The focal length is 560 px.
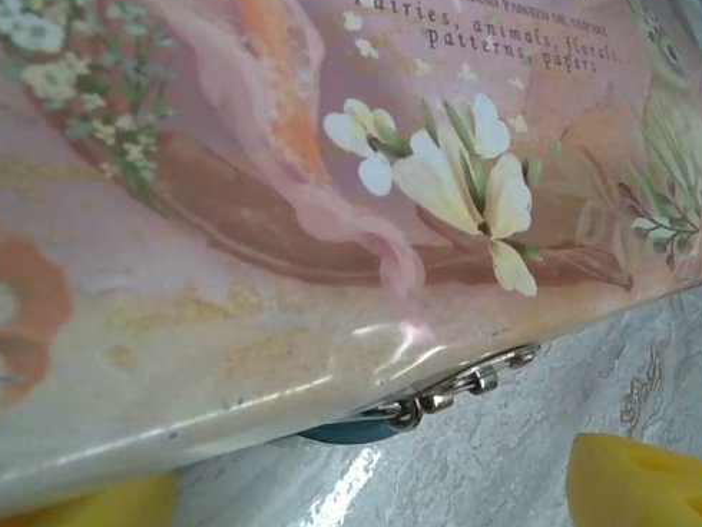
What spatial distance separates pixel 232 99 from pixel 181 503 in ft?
0.327

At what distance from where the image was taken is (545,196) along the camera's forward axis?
0.289 feet

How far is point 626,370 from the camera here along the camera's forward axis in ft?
0.791

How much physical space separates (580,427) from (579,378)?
19mm

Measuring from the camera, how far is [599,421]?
219 mm

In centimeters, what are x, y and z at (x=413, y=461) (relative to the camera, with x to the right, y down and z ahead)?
(1.8, 5.8, 16.4)

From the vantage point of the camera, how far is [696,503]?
6.8 centimetres

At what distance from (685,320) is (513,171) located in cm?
25.2

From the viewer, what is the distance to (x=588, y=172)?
98mm

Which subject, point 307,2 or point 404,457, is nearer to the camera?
point 307,2

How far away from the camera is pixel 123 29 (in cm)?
5.4

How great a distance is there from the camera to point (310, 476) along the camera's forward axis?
0.144m

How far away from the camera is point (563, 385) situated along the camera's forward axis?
21.3cm

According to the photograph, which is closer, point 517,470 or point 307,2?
point 307,2

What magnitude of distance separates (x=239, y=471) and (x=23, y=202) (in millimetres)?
105

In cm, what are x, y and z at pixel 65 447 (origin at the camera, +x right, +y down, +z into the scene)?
(-2.1, 1.4, 4.3)

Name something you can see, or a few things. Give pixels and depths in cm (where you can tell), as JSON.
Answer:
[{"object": "tiny teal padlock", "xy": [354, 430]}, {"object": "pink book", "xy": [327, 139], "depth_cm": 6.5}]

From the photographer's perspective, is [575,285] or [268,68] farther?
[575,285]
